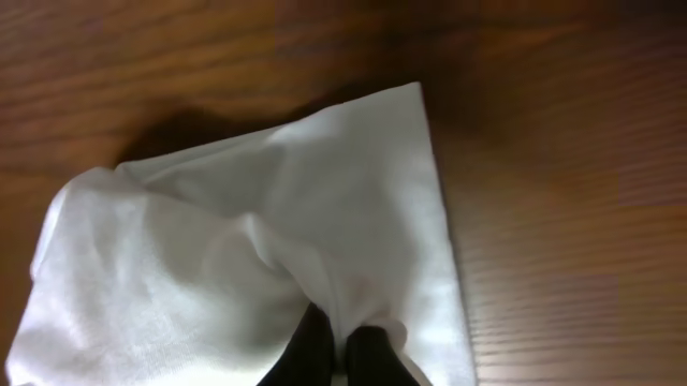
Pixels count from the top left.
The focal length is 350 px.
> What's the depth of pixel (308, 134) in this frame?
166 mm
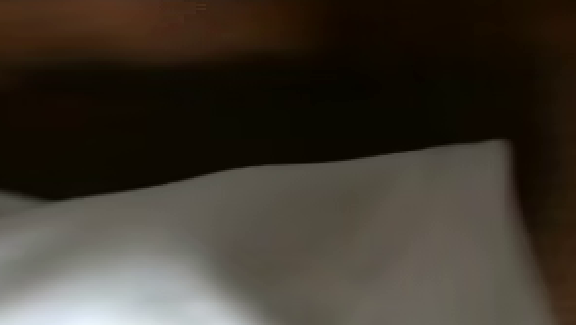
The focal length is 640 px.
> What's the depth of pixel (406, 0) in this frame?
123 mm
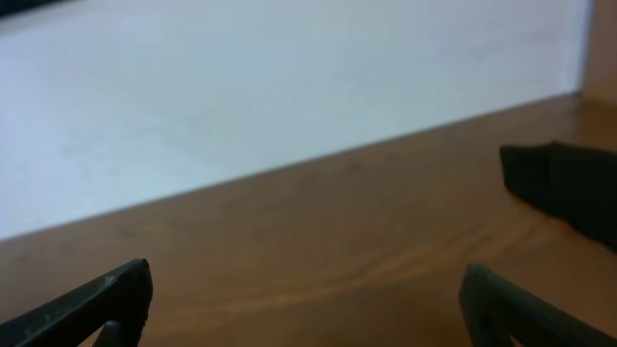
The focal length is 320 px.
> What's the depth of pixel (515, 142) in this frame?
501 mm
